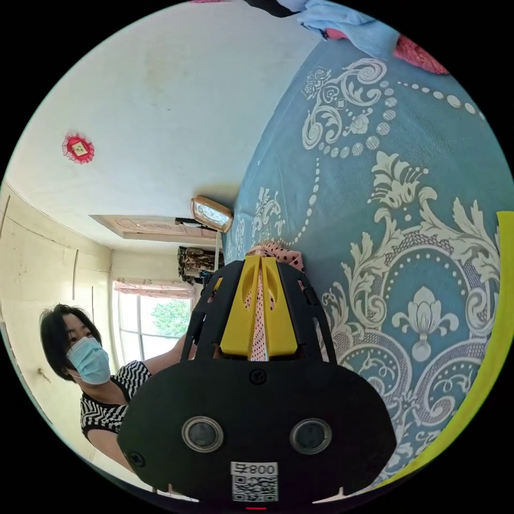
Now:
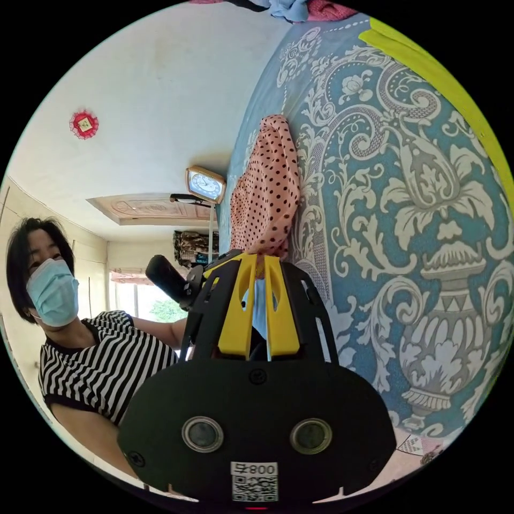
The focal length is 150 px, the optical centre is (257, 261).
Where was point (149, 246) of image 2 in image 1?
[153, 258]
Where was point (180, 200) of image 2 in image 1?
[185, 223]
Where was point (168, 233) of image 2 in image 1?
[173, 248]
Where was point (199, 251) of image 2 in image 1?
[204, 269]
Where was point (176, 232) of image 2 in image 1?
[181, 248]
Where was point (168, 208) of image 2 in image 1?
[173, 227]
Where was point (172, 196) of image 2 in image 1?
[176, 219]
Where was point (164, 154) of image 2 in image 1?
[167, 184]
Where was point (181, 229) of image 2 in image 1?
[186, 245]
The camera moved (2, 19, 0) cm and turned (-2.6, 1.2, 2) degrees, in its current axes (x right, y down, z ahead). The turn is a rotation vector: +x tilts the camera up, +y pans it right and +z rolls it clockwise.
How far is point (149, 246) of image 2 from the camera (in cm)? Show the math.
Match in image 1: (153, 258)
Lens distortion: too large to triangulate
Depth ~ 241.7 cm
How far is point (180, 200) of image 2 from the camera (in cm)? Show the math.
Match in image 1: (185, 223)
Lens distortion: too large to triangulate
Depth ~ 121.0 cm
